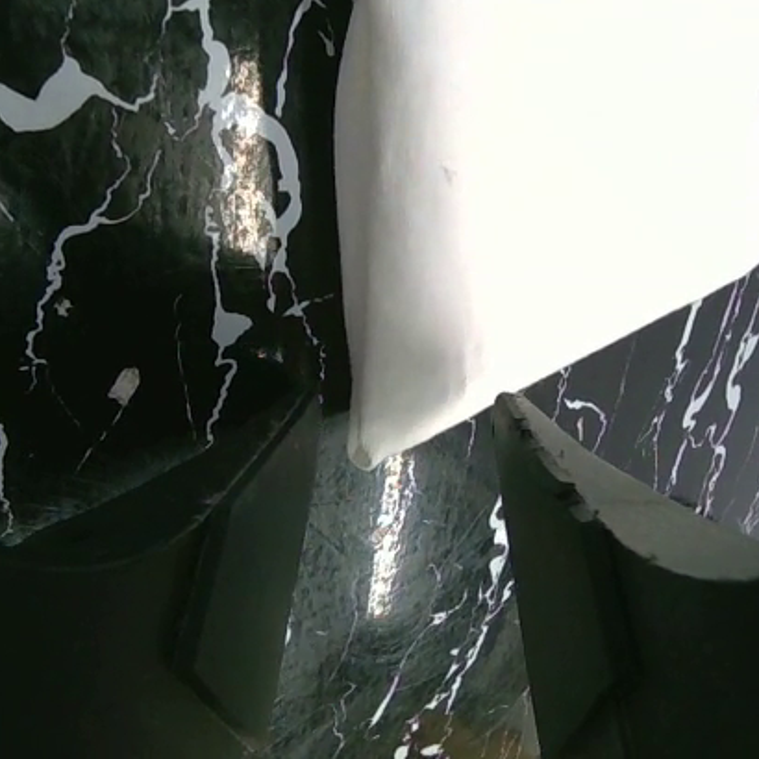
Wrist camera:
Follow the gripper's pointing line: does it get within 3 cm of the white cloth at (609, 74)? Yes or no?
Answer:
no
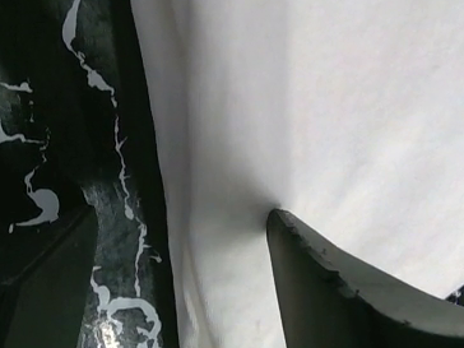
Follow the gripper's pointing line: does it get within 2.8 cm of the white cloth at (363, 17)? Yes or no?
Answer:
no
